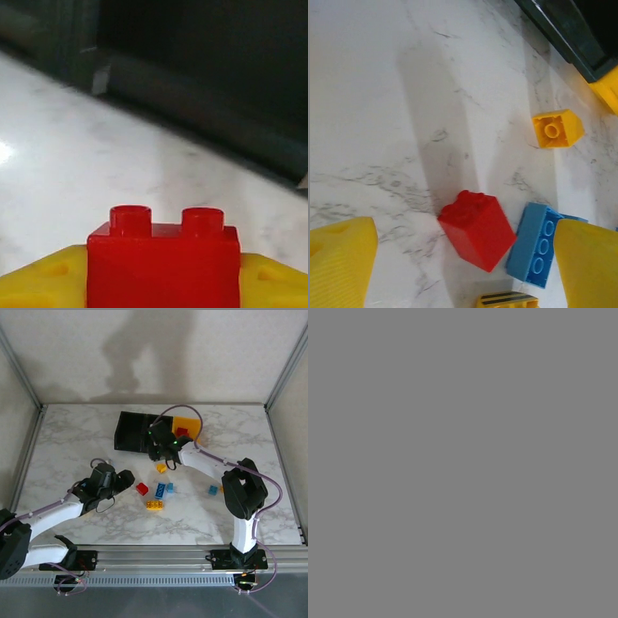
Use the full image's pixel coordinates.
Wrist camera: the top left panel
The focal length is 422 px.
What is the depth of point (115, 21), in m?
0.166
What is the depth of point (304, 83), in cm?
19.5
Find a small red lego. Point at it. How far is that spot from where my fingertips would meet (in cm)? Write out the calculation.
Where the fingertips would meet: at (163, 276), depth ≈ 9.3 cm
Small red lego: at (162, 290), depth ≈ 8.3 cm
Ahead = object depth - fingertip depth = 8.3 - 9.3 = -1.0 cm
Right of the fingertips ≈ 0.0 cm
Down from the fingertips ≈ -0.1 cm
Distance = sqrt(ahead^2 + right^2 + down^2) = sqrt((-1.0)^2 + 0.0^2 + (-0.1)^2) = 1.0 cm
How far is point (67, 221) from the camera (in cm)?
19.9
